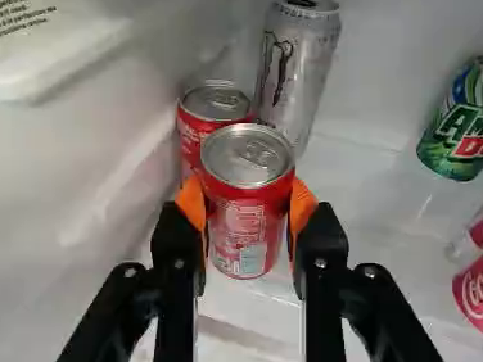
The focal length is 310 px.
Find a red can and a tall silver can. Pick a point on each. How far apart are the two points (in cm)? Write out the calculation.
Red can: pixel (248, 191), depth: about 14.0 cm
Tall silver can: pixel (301, 58), depth: about 25.4 cm
Offset in the image plane: about 10.3 cm
Depth offset = 25.4 - 14.0 = 11.4 cm
Straight-line distance = sqrt(offset in the image plane^2 + depth offset^2) = sqrt(10.3^2 + 11.4^2) = 15.4 cm
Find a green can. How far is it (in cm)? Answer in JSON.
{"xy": [478, 117], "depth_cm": 28.6}
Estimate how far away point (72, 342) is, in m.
0.097
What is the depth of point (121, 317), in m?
0.108
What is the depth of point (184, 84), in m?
0.249
